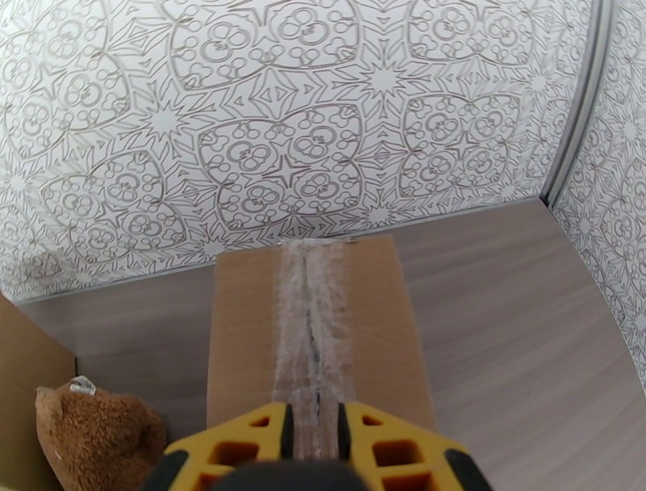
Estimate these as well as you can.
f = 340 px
If I'm looking through this camera, how far away is pixel (455, 279)? -> 414 mm
Between pixel (168, 410) and pixel (455, 279), how far is it? -> 390 mm
Note to self: check how much farther pixel (452, 65) is from the camera than pixel (404, 364). -> 139 mm
what depth is pixel (383, 438) at -> 68 mm
If you stretched a string from pixel (154, 452) straight to pixel (383, 438), how long would it be? -> 301 mm
